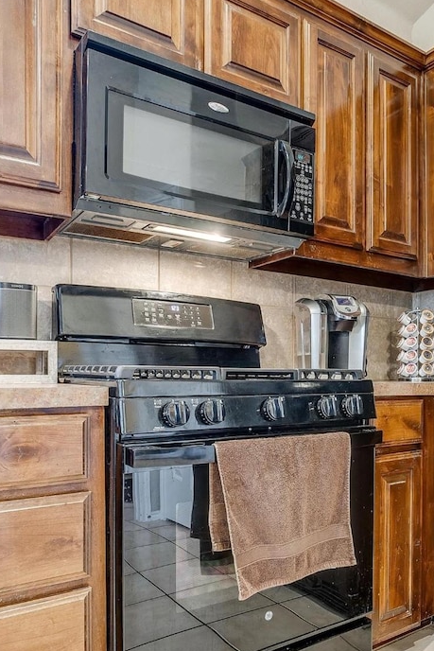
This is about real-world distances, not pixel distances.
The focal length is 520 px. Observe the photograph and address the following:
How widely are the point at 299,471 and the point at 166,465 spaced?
37cm

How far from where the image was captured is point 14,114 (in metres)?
1.47

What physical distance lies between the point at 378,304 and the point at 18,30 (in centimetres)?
178

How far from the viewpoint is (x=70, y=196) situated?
154 centimetres

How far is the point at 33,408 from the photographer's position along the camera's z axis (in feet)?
3.66

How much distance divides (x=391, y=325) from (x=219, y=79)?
1.40 metres

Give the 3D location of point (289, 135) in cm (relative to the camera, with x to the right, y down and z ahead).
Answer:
(25, -64, 182)

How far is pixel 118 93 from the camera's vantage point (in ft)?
5.00

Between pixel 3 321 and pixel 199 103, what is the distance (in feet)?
2.87

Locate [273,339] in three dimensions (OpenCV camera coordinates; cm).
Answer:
(24, 6, 215)

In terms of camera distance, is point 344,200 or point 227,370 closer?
point 227,370

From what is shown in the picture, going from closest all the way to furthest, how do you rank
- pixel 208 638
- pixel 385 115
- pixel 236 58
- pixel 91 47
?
1. pixel 208 638
2. pixel 91 47
3. pixel 236 58
4. pixel 385 115

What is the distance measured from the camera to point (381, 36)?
216 cm

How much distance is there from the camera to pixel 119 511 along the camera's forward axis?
1.15 metres

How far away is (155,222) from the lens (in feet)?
5.36

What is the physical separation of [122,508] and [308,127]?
1426 mm

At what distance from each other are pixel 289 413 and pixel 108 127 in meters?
0.93

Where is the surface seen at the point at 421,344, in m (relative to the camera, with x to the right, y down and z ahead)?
(0.88, 0.09, 2.20)

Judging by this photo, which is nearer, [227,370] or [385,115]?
[227,370]

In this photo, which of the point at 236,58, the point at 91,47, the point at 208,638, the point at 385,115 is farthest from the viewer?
the point at 385,115

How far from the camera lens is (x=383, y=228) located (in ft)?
7.02

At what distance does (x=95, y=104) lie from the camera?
1.49 m

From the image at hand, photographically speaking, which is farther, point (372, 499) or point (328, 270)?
point (328, 270)
